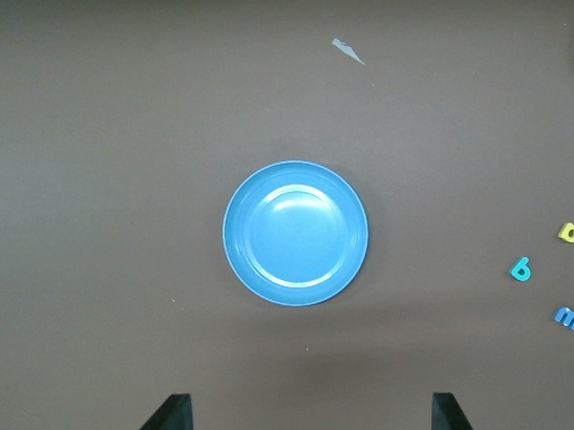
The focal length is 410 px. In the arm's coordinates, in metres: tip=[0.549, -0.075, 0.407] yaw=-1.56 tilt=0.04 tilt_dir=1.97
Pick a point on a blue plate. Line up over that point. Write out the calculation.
Blue plate: pixel (295, 231)
Spot straight below the gripper: (343, 263)
Gap right in the picture ≈ -0.066 m
Gap up in the picture ≈ 0.046 m
Picture right, in the arm's axes = (cos(yaw), sin(yaw)) = (cos(-1.56), sin(-1.56)) = (0.011, -1.000)
Picture up, in the arm's axes = (-sin(yaw), cos(yaw)) = (1.000, 0.011)
Move = gap right × picture right + gap up × picture up = -0.066 × (0.011, -1.000) + 0.046 × (1.000, 0.011) = (0.045, 0.067) m
New position = tip + move = (0.549, -0.075) + (0.045, 0.067) = (0.594, -0.008) m
Distance to move = √(0.045² + 0.067²) = 0.081 m
Lined up before the move (within 0.02 m)? 0.081 ≥ 0.02, so no
